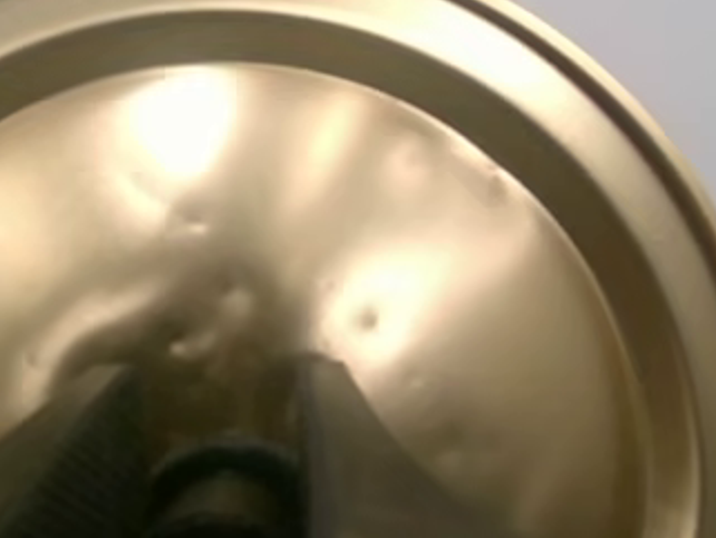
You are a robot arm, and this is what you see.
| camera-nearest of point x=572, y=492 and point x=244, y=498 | point x=244, y=498 |
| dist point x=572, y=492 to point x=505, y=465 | 1.2 cm |
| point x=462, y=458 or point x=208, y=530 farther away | point x=462, y=458 |
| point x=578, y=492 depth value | 14.5 cm |
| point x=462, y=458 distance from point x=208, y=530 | 4.6 cm |
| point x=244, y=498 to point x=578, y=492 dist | 5.7 cm |
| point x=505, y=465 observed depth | 14.3 cm |
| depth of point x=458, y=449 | 14.2 cm |
